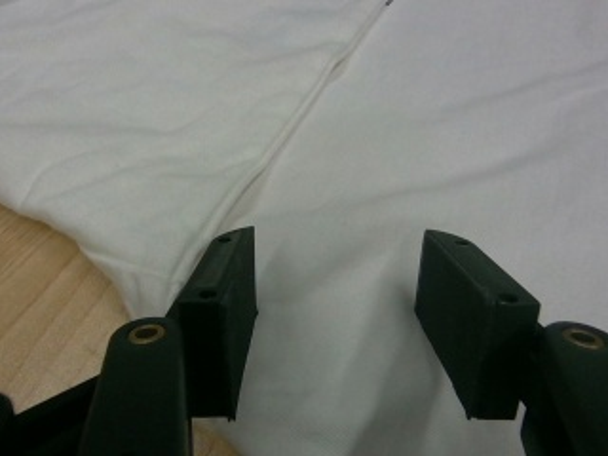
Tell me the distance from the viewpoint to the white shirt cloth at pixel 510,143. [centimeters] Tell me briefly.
Looking through the camera, the white shirt cloth at pixel 510,143 is about 14.5 cm away.

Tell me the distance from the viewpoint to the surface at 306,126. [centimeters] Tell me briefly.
Looking through the camera, the surface at 306,126 is about 14.7 cm away.

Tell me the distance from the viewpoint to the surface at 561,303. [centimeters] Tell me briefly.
Looking through the camera, the surface at 561,303 is about 11.3 cm away.

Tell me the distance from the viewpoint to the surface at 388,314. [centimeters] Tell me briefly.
Looking through the camera, the surface at 388,314 is about 11.1 cm away.

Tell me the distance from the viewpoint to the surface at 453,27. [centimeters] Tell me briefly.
Looking through the camera, the surface at 453,27 is about 17.7 cm away.

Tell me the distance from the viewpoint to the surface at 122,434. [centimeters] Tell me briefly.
Looking through the camera, the surface at 122,434 is about 4.6 cm away.

